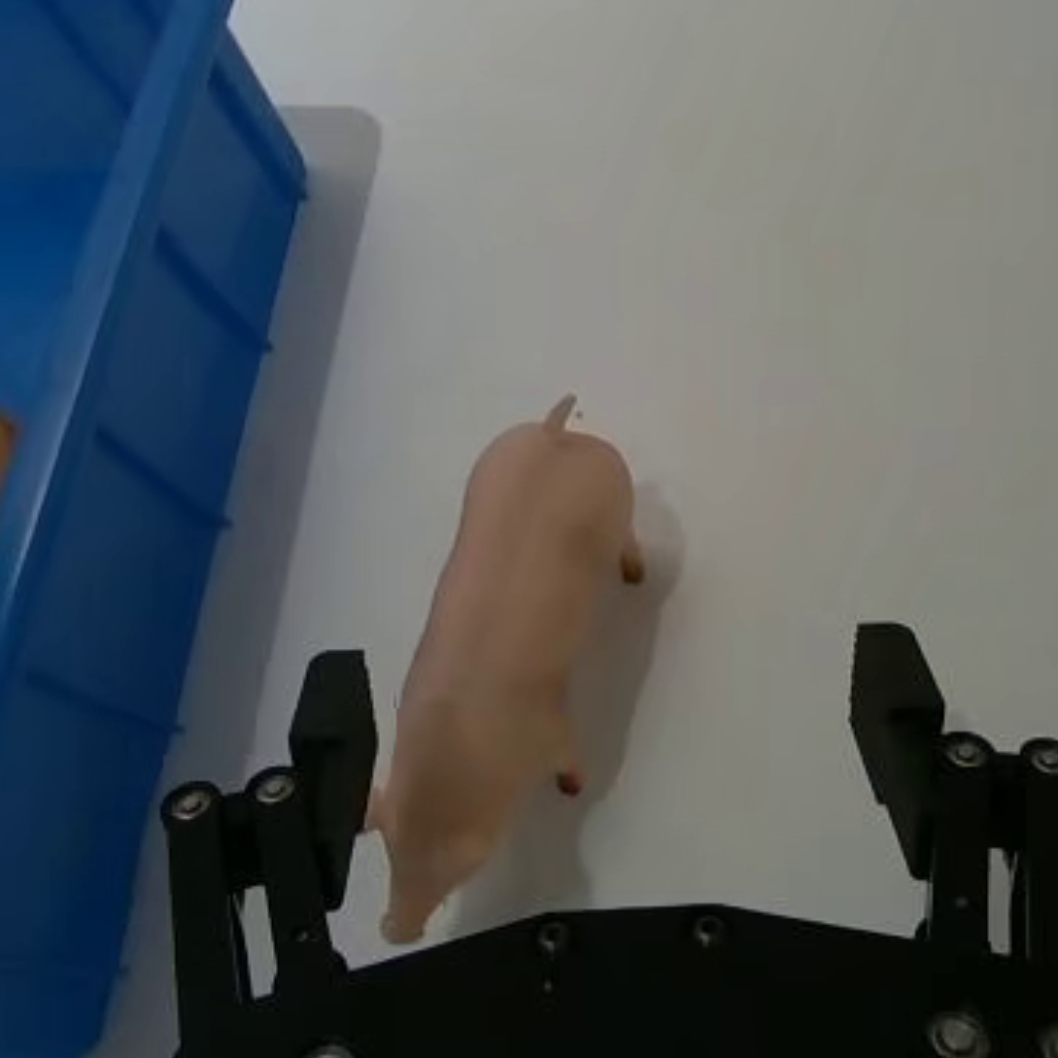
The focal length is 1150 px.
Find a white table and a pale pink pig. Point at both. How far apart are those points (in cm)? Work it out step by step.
White table: pixel (1050, 120), depth ≈ 28.3 cm
Pale pink pig: pixel (511, 648), depth ≈ 19.7 cm
Difference across the image ≈ 17.0 cm
Depth difference = 28.3 - 19.7 = 8.6 cm
Straight-line distance = √(difference across the image² + depth difference²) = √(17.0² + 8.6²) = 19.1 cm
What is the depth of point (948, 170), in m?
0.282
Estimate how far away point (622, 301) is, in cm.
28.2
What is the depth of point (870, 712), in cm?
16.1
